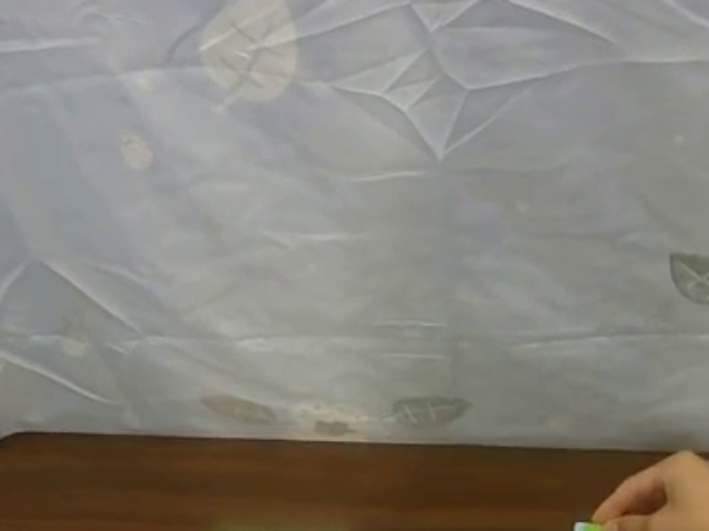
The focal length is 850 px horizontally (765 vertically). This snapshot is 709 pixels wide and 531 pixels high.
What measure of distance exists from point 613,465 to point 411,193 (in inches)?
14.01

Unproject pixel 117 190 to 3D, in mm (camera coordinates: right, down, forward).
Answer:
(-162, -55, 586)

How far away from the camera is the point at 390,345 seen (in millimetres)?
657

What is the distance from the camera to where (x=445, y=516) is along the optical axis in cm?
68.3

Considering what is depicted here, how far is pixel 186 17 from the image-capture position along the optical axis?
506 mm

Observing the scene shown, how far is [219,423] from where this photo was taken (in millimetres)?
778

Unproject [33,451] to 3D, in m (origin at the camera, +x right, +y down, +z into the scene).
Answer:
(-0.316, 0.203, 0.811)

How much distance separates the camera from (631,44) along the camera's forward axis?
47.9 centimetres

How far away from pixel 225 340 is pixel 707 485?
0.37m

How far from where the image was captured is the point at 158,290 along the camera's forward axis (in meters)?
0.65

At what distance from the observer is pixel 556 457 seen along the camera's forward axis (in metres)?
0.74

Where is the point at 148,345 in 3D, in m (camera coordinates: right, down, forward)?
(-0.172, 0.075, 0.698)

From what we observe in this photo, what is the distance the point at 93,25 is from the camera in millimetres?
513

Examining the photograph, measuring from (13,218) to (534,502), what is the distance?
18.82 inches

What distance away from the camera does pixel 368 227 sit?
22.80 inches
